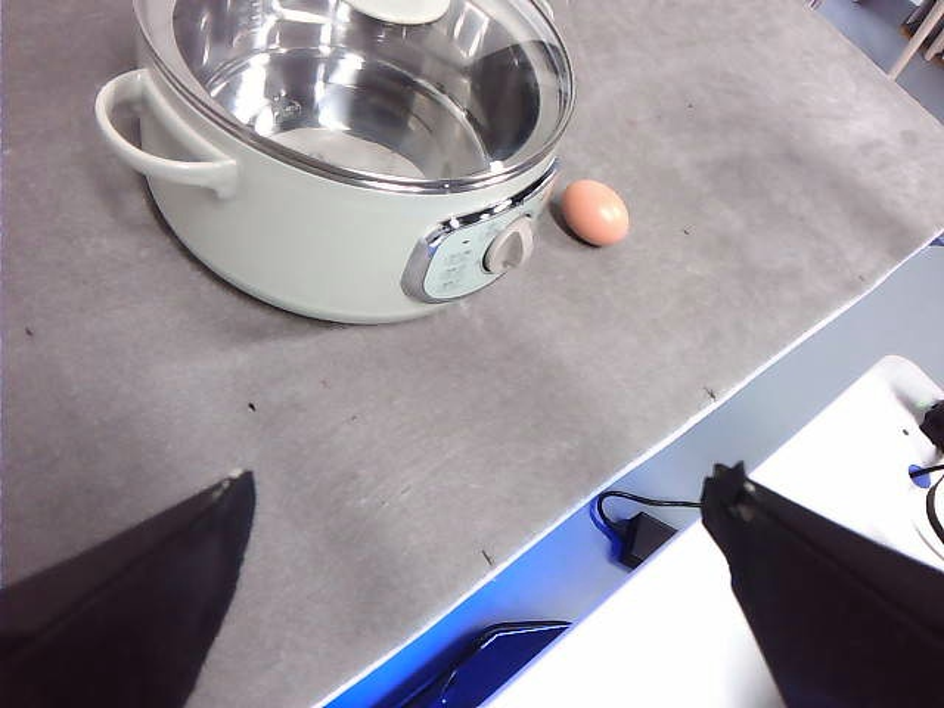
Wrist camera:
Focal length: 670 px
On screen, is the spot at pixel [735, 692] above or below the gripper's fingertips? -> In the camera image, the spot at pixel [735, 692] is below the gripper's fingertips.
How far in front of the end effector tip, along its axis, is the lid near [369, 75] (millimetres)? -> Roughly 397mm ahead of the tips.
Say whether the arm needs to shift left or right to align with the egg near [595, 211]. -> That's right.
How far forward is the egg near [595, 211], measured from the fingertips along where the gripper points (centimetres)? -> 41.9cm in the pointing direction.
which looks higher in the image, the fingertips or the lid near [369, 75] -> The lid near [369, 75] is higher in the image.
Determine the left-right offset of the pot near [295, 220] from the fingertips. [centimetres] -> 9.3cm to the left to line up with the pot near [295, 220].
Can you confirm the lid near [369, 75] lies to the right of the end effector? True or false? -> False.
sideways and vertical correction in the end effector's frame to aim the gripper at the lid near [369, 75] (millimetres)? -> To line the gripper up with the lid near [369, 75] in its own frame, it should move 80mm to the left and 90mm up.
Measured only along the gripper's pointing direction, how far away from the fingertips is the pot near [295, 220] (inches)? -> Approx. 8.7in.
